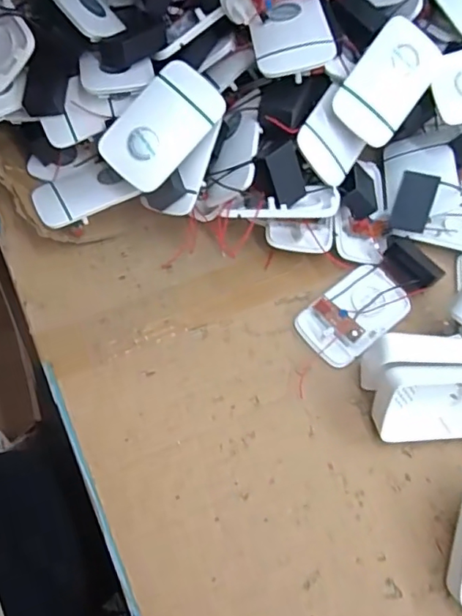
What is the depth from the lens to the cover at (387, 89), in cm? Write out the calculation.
Edges: (423, 32), (350, 131)
Physical size across the view ≈ 9.9 cm
Apparent size = √((423 - 350)² + (131 - 32)²) = 123 px
Focal length ≈ 520 px
Distance from the camera = focal length × physical size / apparent size = 520 × 9.9 / 123 = 41.9 cm
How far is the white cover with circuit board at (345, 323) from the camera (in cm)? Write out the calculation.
Edges: (311, 349), (392, 280)
Physical size across the view ≈ 9.0 cm
Apparent size = √((392 - 311)² + (349 - 280)²) = 106 px
Distance from the camera = focal length × physical size / apparent size = 520 × 9.0 / 106 = 44.2 cm
